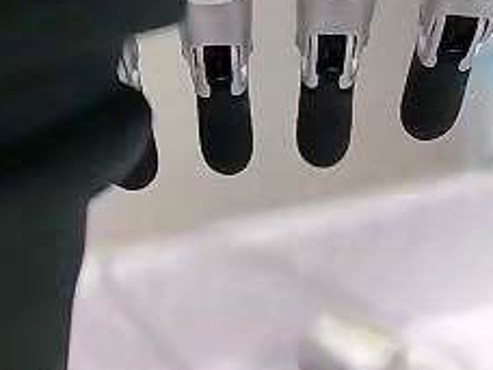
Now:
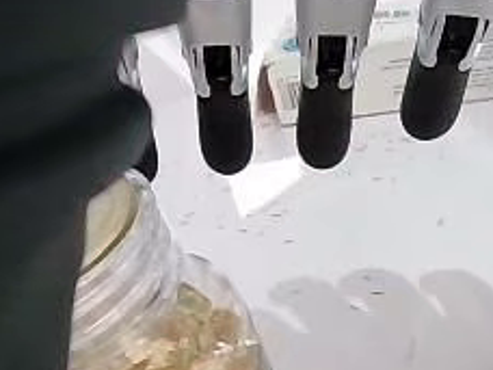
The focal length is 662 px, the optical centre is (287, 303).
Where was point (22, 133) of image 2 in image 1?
on the gripper
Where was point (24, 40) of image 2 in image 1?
on the gripper
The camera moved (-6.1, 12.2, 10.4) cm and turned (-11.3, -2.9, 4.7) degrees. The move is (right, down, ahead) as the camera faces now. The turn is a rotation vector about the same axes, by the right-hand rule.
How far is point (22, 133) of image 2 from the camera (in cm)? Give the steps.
In image 1: it moves with the camera, so can't triangulate
Depth by eye ≈ 5.1 cm
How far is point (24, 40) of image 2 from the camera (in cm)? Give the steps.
In image 1: it moves with the camera, so can't triangulate
Depth by eye ≈ 4.7 cm
